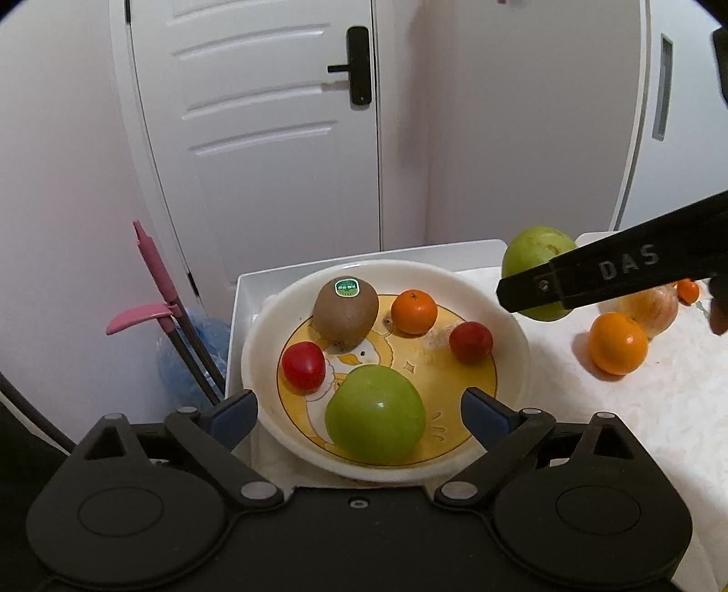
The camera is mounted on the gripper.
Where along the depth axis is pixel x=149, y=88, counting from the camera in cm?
approx. 73.9 centimeters

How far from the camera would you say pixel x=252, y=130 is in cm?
approx. 94.0 centimeters

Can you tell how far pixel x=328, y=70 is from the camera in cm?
approx. 83.3 centimeters

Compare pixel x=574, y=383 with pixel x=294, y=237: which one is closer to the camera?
pixel x=574, y=383

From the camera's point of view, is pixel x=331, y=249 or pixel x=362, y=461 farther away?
pixel x=331, y=249

